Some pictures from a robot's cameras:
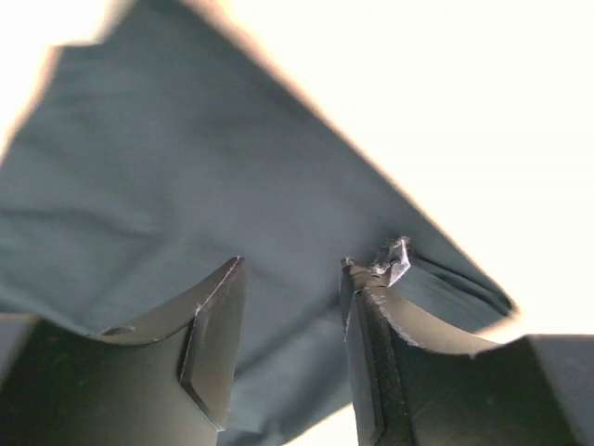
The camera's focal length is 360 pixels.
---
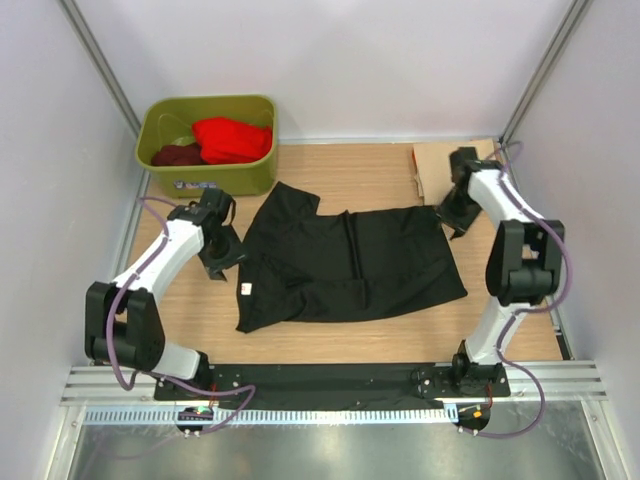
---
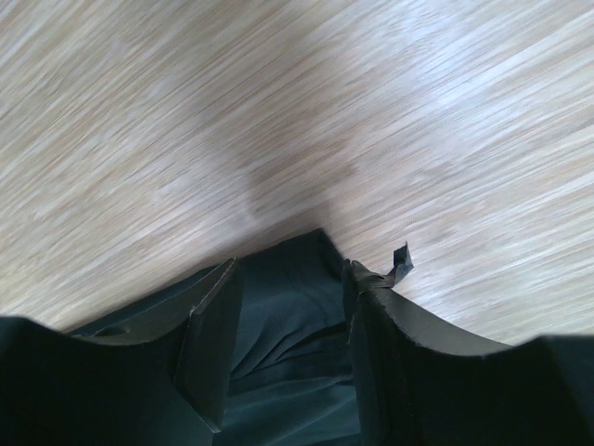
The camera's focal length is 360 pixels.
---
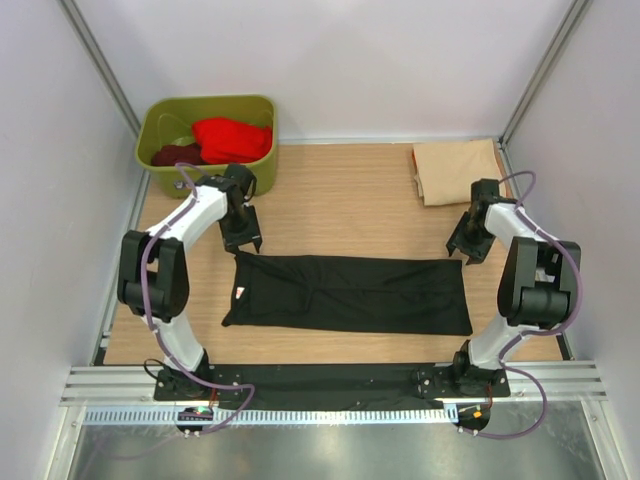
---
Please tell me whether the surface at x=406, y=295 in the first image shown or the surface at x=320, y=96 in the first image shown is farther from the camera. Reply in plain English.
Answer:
I think the surface at x=406, y=295 in the first image shown.
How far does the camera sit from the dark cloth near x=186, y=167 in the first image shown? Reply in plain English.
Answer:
19.5 cm from the camera.
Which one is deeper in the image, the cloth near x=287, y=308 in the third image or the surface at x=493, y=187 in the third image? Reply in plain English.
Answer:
The cloth near x=287, y=308 in the third image lies farther out.
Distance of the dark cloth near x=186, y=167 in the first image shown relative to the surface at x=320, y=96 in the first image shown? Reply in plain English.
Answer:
That's roughly 8.0 cm.
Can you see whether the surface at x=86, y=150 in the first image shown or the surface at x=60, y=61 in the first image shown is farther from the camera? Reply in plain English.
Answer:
The more distant is the surface at x=86, y=150 in the first image shown.
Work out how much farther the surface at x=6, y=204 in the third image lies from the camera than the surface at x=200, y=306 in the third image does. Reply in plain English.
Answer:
The surface at x=6, y=204 in the third image is 6.9 cm farther back.
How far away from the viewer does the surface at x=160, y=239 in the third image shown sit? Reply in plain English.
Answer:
17.1 cm or so.
